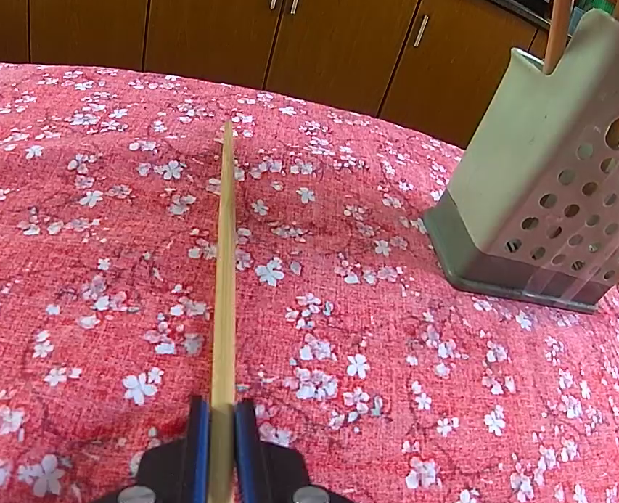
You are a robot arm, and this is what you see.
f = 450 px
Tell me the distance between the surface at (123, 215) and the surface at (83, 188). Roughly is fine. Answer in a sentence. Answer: The surface at (123, 215) and the surface at (83, 188) sit about 26 mm from each other.
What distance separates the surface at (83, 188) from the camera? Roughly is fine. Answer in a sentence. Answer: Along the camera's viewing axis, the surface at (83, 188) is 172 mm out.
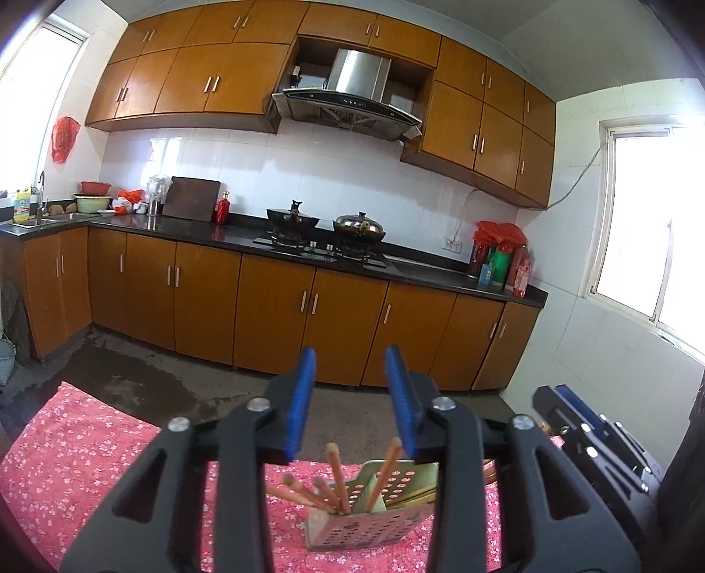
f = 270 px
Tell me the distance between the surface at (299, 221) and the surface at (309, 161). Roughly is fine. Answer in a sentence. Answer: The surface at (299, 221) and the surface at (309, 161) sit about 576 mm from each other.
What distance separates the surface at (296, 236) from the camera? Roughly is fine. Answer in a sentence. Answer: Along the camera's viewing axis, the surface at (296, 236) is 1484 mm out.
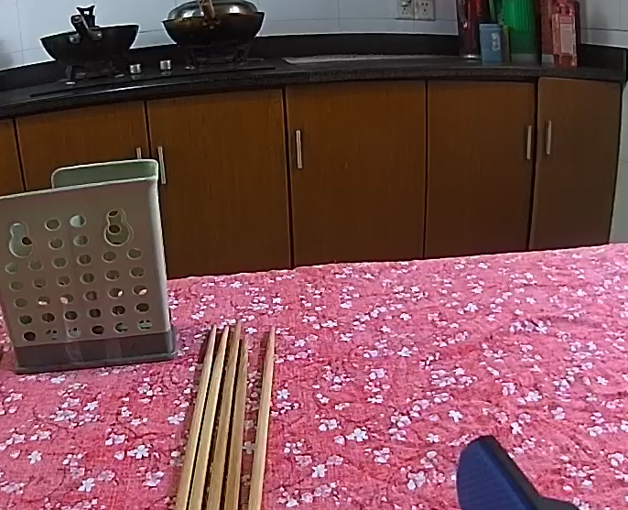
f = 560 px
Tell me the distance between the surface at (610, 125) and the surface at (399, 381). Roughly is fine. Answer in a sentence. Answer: The surface at (610, 125) and the surface at (399, 381) sit about 1708 mm from each other.
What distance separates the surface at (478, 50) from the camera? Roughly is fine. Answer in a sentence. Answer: Along the camera's viewing axis, the surface at (478, 50) is 1948 mm out.
